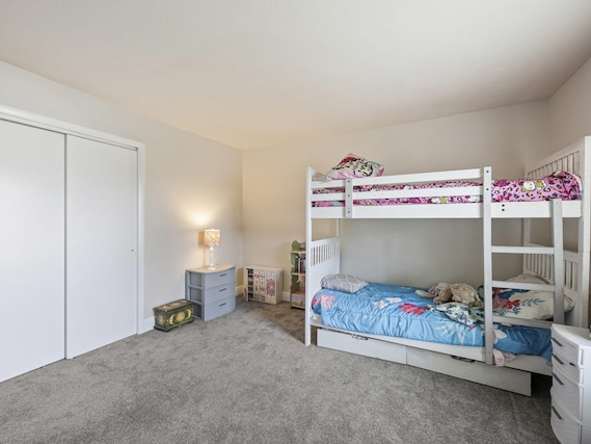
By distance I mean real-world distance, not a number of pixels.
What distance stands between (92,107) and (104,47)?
1040 mm

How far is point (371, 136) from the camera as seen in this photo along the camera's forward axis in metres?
3.57

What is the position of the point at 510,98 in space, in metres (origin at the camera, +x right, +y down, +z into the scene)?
(2.13, -1.23, 2.68)

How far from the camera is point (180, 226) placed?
140 inches

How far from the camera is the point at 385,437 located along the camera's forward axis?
159 cm

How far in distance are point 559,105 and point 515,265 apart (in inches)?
63.0

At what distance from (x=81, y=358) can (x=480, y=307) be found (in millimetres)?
3627

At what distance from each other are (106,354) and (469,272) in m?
3.87

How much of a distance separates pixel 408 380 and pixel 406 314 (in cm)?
50

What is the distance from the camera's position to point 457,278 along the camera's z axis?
310cm

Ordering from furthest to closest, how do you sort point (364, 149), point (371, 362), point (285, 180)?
1. point (285, 180)
2. point (364, 149)
3. point (371, 362)

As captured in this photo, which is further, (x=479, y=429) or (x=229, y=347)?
(x=229, y=347)

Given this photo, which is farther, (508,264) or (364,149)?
(364,149)

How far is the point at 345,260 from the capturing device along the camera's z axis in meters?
3.70

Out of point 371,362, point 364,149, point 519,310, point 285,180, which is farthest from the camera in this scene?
point 285,180

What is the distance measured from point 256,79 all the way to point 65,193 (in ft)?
6.66

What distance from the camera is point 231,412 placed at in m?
1.78

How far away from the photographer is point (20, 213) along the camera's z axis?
219 centimetres

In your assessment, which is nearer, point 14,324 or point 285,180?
point 14,324

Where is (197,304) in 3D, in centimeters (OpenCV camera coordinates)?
(-126, 106, 345)

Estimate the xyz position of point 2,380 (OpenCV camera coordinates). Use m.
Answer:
(-2.30, 1.24, 2.09)

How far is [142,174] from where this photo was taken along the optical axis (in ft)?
10.0

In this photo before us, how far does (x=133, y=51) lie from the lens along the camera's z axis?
191 cm
